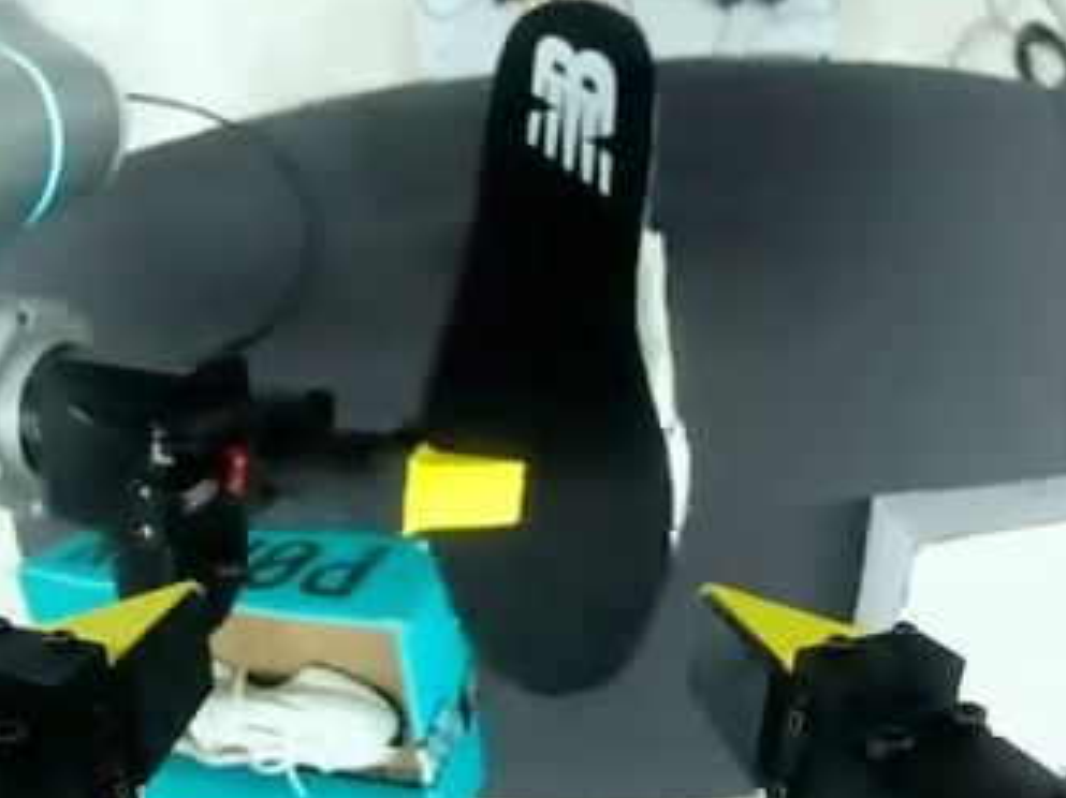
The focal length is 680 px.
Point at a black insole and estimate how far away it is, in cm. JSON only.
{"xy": [536, 381], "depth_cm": 22.1}
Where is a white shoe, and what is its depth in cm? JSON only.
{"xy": [320, 719], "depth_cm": 56.2}
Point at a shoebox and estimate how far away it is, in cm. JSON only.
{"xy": [342, 600], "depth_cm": 46.4}
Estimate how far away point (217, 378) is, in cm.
24.6
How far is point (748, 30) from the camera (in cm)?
105.1
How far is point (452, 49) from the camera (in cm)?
119.9
